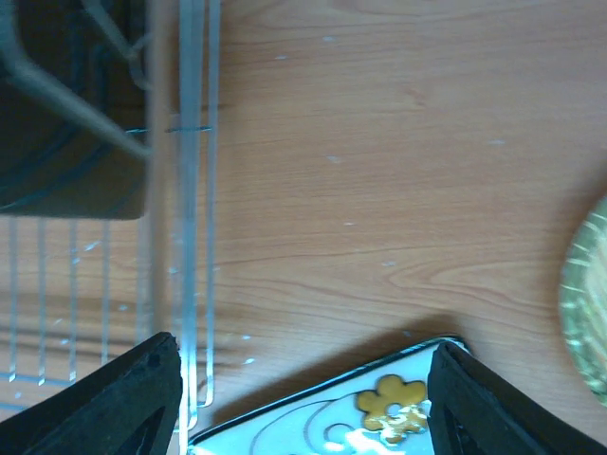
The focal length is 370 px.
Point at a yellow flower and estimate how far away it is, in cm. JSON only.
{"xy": [408, 395], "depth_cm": 23.7}
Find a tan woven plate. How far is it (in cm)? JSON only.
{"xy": [582, 296], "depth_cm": 20.7}
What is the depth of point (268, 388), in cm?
27.2
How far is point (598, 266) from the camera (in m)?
0.207
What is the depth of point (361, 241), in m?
0.256
